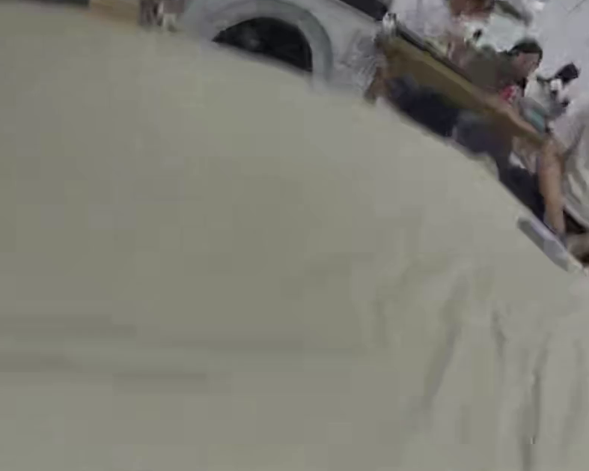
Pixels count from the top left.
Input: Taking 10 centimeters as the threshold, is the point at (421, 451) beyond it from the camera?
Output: Yes.
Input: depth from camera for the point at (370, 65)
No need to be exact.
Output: 141 centimeters.
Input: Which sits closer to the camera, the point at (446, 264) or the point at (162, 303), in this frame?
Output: The point at (162, 303).
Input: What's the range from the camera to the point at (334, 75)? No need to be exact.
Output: 139 centimeters.
